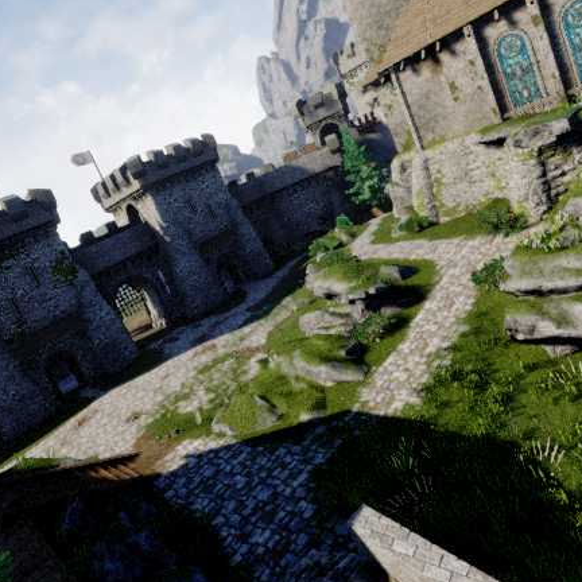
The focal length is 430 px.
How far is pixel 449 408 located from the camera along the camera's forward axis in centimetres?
1302

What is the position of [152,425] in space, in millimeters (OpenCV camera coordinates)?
(-7799, 7391, 24153)

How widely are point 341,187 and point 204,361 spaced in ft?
103

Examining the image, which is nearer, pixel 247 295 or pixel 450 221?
pixel 450 221

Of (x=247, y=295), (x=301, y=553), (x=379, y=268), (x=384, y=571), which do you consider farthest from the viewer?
(x=247, y=295)

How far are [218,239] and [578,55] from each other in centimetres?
3431

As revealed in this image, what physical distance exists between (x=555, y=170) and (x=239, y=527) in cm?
1941

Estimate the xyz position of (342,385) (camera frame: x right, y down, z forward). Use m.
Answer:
(1.77, 3.34, 16.11)

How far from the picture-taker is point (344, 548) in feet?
33.3

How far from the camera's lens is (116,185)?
44049 mm

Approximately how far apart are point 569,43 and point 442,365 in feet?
59.2

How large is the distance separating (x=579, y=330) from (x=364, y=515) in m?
8.57

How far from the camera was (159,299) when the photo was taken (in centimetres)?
4549

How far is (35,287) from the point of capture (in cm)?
3416

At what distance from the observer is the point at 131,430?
24.6 m

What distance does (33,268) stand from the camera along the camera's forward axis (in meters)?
34.0

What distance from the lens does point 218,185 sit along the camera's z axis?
4840 centimetres

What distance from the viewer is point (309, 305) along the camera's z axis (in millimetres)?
31060

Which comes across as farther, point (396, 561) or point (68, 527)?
point (68, 527)

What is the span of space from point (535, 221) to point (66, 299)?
34367 millimetres

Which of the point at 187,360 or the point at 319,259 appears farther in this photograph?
the point at 319,259

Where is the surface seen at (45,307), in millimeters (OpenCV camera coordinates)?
(-20705, 1371, 34603)

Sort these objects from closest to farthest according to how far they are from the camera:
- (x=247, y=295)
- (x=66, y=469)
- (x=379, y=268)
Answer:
(x=66, y=469), (x=379, y=268), (x=247, y=295)
